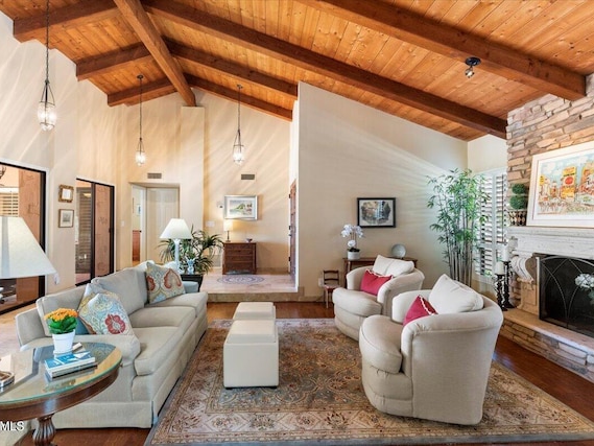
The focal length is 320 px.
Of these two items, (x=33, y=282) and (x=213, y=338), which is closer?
(x=213, y=338)

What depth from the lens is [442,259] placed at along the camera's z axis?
567 centimetres

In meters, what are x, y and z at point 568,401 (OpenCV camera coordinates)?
(2.13, 1.41, 2.60)

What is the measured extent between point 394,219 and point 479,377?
3545 millimetres

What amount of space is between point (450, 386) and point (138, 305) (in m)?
2.92

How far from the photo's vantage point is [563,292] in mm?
3595

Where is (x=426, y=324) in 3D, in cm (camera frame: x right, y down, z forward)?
(87, 69, 219)

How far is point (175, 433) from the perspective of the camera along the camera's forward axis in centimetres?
205

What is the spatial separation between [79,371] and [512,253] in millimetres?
4656

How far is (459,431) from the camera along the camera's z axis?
2168mm

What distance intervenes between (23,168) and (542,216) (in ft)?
23.0

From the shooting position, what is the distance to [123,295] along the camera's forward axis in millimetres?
3007

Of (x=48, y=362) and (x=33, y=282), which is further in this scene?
(x=33, y=282)

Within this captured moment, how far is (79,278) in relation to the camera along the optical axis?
20.8ft

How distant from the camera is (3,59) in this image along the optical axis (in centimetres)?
397

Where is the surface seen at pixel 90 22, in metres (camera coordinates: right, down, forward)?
(-2.88, -2.79, 4.28)

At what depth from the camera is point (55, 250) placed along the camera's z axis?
5.11 meters

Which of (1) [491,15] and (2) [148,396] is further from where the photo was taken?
(1) [491,15]

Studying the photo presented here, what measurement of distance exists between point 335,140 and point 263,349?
3944 millimetres

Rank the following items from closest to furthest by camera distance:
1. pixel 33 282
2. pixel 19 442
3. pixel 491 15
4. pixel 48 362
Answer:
pixel 48 362
pixel 19 442
pixel 491 15
pixel 33 282

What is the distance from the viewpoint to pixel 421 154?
5645mm

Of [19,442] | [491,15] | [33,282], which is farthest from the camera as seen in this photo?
[33,282]

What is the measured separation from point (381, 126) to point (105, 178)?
19.1 ft
